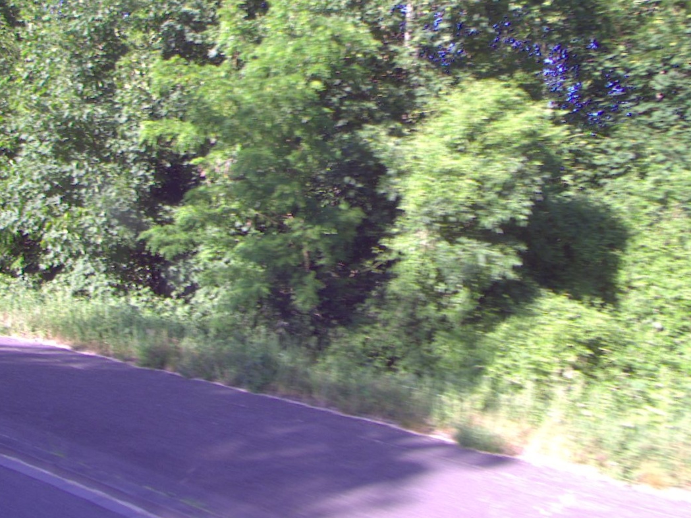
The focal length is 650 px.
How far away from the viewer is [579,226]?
411 inches

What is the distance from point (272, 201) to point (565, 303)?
4174 mm

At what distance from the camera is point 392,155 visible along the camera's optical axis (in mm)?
9045

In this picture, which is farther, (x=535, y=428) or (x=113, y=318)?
(x=113, y=318)

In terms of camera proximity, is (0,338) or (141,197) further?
(141,197)

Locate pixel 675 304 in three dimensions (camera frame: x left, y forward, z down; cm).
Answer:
(-453, 976, 62)

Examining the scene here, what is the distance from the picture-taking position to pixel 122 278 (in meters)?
12.3

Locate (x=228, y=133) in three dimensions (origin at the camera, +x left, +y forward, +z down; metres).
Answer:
(1.46, 7.93, -1.48)

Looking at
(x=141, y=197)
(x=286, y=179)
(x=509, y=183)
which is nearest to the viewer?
(x=509, y=183)

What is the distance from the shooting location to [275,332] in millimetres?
9561

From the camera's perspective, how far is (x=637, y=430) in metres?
6.91

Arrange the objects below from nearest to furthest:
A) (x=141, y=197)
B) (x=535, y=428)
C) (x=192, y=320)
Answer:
1. (x=535, y=428)
2. (x=192, y=320)
3. (x=141, y=197)

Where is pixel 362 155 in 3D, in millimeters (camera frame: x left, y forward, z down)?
(-217, 9434, -1415)

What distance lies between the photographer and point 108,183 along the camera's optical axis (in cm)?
1148

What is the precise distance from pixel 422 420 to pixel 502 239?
264cm

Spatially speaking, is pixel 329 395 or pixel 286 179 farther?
pixel 286 179

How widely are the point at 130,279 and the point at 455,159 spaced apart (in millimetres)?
6993

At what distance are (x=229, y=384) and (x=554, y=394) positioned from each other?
12.2 ft

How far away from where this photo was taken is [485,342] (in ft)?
27.1

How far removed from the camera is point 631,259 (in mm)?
10285

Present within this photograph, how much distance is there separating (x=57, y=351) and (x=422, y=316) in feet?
16.7

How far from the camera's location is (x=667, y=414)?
6.93 metres

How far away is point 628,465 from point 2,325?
858cm
